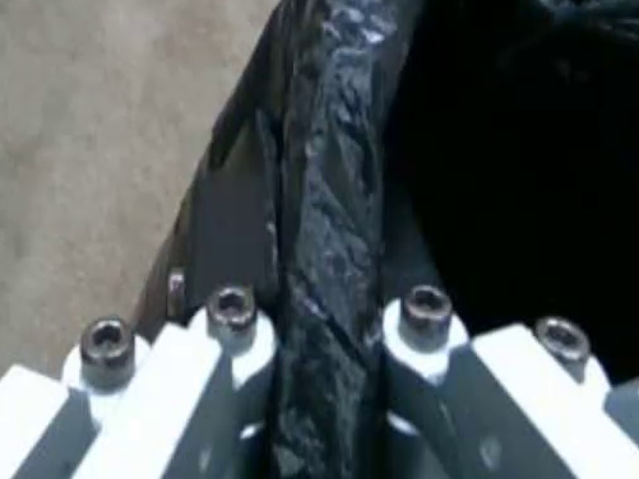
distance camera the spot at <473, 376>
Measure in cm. Approximately 8.8 cm.
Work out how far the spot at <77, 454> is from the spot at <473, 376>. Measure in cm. About 5.4 cm apart.
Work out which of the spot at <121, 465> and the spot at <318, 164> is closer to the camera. Pretty sure it's the spot at <121, 465>.
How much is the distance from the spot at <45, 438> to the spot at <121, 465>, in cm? Around 1.2 cm.
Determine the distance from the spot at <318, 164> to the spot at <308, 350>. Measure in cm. I'd say 2.3 cm.
